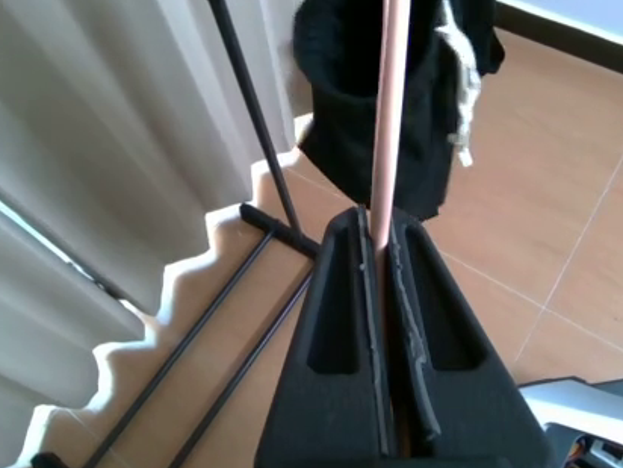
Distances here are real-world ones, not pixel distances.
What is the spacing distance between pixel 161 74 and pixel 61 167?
0.24 metres

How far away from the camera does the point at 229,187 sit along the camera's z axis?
1.29 m

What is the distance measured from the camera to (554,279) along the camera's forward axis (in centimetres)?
116.8

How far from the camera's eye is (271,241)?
4.375ft

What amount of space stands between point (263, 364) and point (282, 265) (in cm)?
26.1

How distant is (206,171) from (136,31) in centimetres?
41.0

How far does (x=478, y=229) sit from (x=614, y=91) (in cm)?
64.7

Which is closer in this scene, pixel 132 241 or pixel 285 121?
pixel 132 241

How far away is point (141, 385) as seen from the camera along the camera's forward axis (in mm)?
1192

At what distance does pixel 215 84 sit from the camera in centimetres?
112.5

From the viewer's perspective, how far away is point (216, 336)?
1224 mm

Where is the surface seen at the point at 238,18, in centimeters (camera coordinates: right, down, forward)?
(-14.8, -43.8, 102.1)

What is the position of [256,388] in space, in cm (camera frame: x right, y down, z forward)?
(-12.7, 35.9, 114.1)

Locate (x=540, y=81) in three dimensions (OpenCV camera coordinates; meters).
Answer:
(0.711, -0.473, 1.493)

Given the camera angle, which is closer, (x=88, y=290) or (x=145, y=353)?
(x=88, y=290)

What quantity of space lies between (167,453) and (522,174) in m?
1.14

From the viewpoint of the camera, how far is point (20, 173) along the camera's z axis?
0.78 meters

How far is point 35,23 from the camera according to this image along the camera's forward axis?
0.69m

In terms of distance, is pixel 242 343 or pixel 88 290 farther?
pixel 242 343

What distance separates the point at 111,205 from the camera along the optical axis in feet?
3.38

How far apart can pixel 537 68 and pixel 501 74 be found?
0.12 meters
